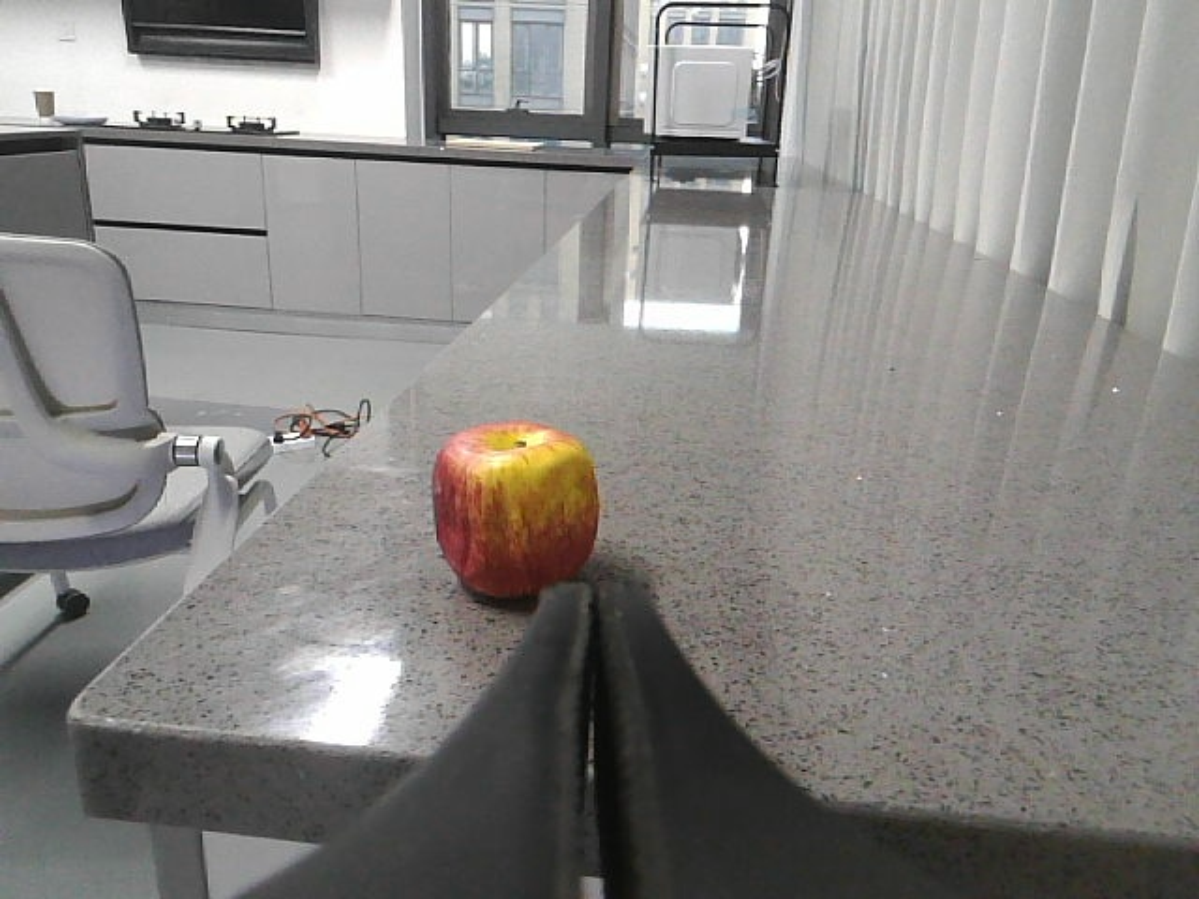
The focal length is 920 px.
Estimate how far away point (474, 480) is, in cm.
37.0
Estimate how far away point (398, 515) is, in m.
0.47
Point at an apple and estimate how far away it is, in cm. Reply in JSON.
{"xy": [516, 508], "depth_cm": 36.6}
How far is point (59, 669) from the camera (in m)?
1.74
